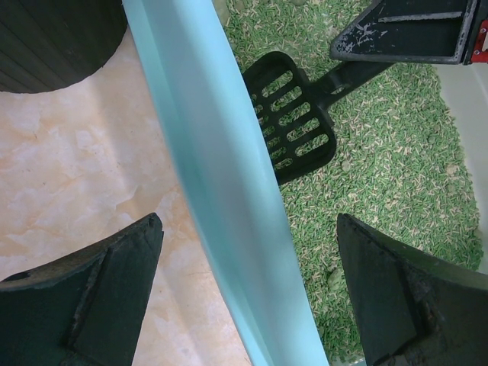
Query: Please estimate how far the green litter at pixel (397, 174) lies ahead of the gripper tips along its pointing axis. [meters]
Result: about 0.128 m
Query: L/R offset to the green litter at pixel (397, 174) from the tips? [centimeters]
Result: right: 15.6 cm
